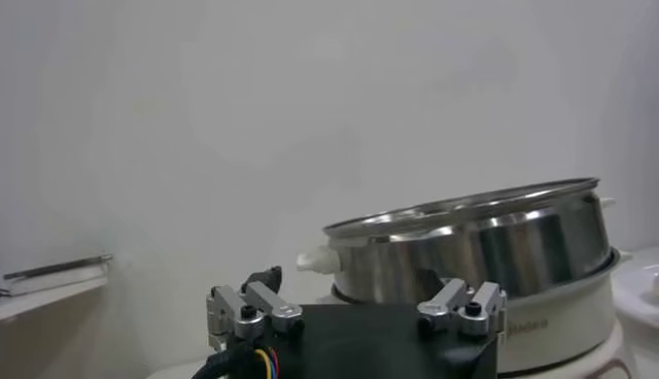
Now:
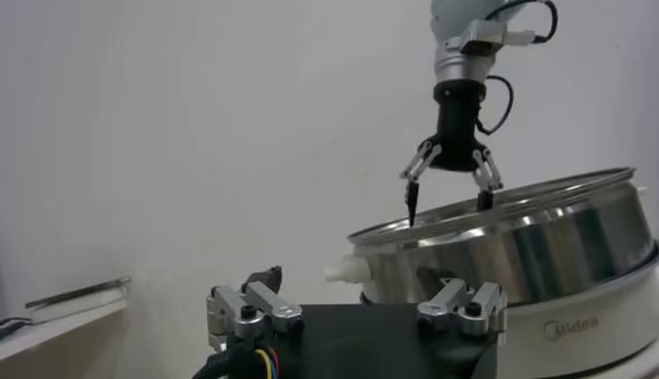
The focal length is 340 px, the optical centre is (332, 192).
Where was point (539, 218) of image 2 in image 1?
[505, 221]
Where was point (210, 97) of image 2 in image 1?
[202, 80]
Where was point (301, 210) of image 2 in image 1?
[286, 200]
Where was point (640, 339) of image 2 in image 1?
[589, 340]
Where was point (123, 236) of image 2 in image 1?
[106, 214]
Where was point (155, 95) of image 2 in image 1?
[147, 74]
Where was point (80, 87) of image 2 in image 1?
[70, 60]
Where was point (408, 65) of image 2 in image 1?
[402, 63]
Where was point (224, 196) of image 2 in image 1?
[211, 180]
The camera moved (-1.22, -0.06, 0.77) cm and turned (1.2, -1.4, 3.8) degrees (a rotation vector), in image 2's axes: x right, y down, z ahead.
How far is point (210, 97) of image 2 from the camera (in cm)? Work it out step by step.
Match in image 1: (202, 80)
Lens distortion: small
Without the rotation = (202, 80) rotated by (-1.2, 1.4, -3.8) degrees = (205, 97)
Shift in x = 205 - 210 = -5 px, too small to triangulate
Depth by eye: about 68.6 cm
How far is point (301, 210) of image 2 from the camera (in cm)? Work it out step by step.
Match in image 1: (286, 200)
Lens distortion: small
Without the rotation = (286, 200) rotated by (-1.2, 1.4, -3.8) degrees = (295, 210)
Shift in x = 295 - 301 = -6 px, too small to triangulate
Depth by eye: about 69.7 cm
